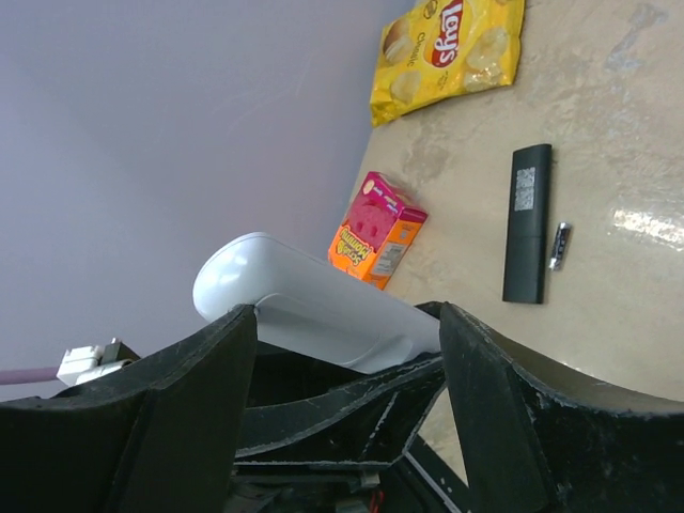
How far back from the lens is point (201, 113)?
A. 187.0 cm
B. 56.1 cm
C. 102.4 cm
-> B.
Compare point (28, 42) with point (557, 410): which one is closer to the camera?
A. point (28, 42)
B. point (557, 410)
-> B.
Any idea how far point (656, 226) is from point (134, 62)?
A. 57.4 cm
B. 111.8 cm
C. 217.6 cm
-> A.
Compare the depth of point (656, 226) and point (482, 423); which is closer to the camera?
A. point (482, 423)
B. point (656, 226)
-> A.
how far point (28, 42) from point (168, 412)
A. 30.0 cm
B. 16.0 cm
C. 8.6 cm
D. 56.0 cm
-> D.
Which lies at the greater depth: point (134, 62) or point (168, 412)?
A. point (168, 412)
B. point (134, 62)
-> B.
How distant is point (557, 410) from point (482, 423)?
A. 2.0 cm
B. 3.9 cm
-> B.
